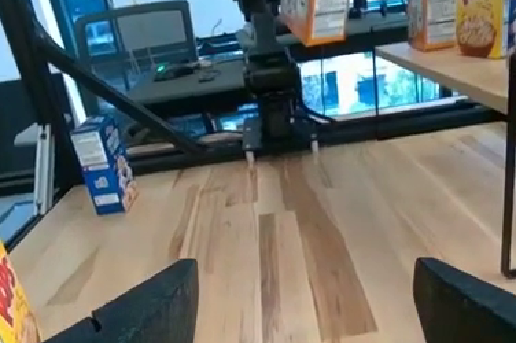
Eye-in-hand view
<question>Let's figure out how wide the blue cereal box at <100, 150> is. Give it in cm. Leave out the unit.</question>
<answer>6.4</answer>
<question>i need the depth for the blue cereal box at <100, 150>
Give it in cm. Leave out the unit.</question>
<answer>57.8</answer>
